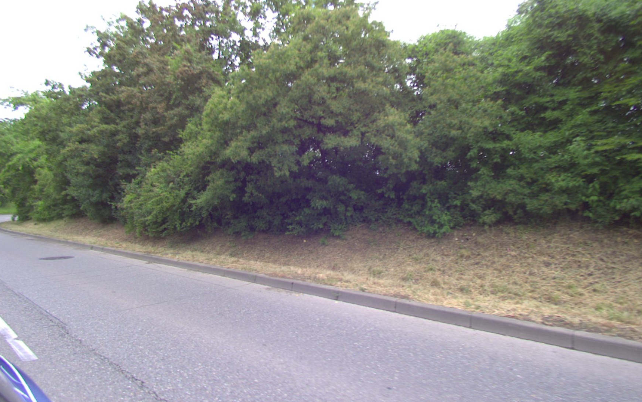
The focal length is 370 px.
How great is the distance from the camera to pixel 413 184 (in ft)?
28.9

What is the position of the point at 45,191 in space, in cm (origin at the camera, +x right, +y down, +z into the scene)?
(-1775, -58, 2357)

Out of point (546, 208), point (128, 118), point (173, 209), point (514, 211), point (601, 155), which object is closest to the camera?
point (601, 155)

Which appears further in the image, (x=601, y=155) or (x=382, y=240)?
(x=382, y=240)

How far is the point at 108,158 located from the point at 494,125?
56.8ft

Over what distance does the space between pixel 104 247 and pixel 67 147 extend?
8215 millimetres

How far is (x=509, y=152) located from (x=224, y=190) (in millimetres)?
6481

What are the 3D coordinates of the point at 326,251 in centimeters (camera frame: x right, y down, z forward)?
(13, 113, 851)

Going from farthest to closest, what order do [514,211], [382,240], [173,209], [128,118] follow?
1. [128,118]
2. [173,209]
3. [382,240]
4. [514,211]

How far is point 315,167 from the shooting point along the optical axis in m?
9.84

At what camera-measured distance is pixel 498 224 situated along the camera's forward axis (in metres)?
7.12

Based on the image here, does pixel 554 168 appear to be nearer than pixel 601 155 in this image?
No

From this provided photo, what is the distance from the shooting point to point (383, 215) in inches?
344

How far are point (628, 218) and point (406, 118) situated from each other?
3904 millimetres

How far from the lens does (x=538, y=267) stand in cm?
586

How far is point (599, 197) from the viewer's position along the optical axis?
601 centimetres

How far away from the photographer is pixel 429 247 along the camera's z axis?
729cm

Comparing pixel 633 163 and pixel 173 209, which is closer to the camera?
pixel 633 163

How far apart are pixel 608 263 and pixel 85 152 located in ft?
59.9

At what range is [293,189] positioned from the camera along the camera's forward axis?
914cm

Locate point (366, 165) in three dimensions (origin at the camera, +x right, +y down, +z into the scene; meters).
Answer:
(1.20, -0.91, 9.76)

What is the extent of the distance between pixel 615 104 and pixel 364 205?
17.2 ft

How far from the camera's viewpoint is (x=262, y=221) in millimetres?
10418
